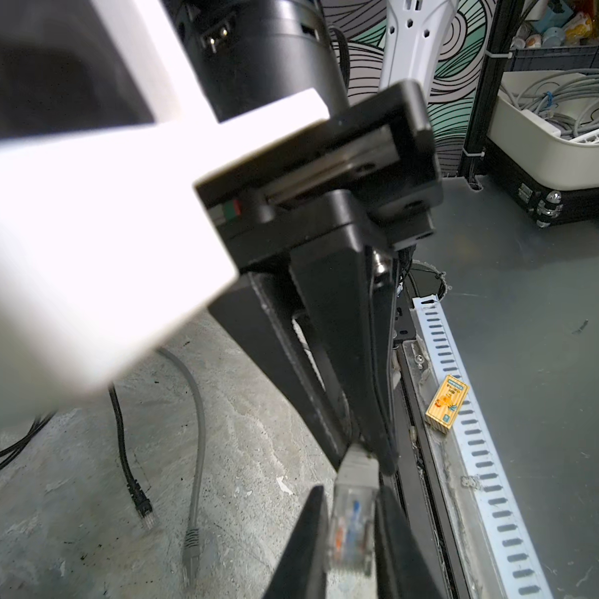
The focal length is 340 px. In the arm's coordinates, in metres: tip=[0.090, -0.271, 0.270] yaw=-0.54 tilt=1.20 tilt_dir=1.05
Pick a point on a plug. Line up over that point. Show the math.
Plug: at (352, 518)
Where the gripper would land: (344, 502)
Error right in the picture ~ 0.003 m
Error up in the picture ~ -0.004 m
Picture right, in the arm's axes = (cos(yaw), sin(yaw)) = (cos(-0.54), sin(-0.54)) = (0.858, -0.514)
Picture up, in the arm's axes = (-sin(yaw), cos(yaw)) = (0.514, 0.858)
Move = error right * picture right + error up * picture up = 0.003 * (0.858, -0.514) + (-0.004) * (0.514, 0.858) = (0.001, -0.005) m
Goal = tip + move = (0.090, -0.271) + (0.001, -0.005) = (0.091, -0.276) m
Distance to move = sqrt(0.001**2 + (-0.005)**2) = 0.005 m
Lined up to begin with (within 0.02 m)? 0.005 < 0.02, so yes
